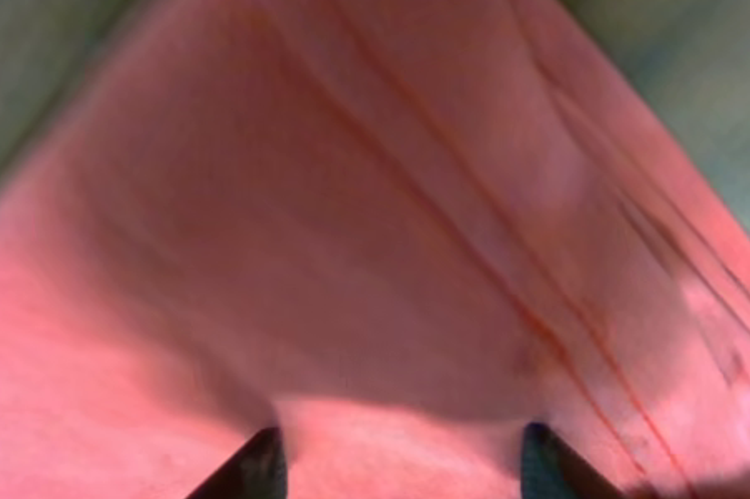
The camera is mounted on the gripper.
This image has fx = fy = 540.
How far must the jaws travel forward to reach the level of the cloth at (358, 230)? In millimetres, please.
approx. 7 millimetres
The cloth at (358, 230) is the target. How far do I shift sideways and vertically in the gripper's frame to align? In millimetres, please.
6 millimetres left, then 42 millimetres up
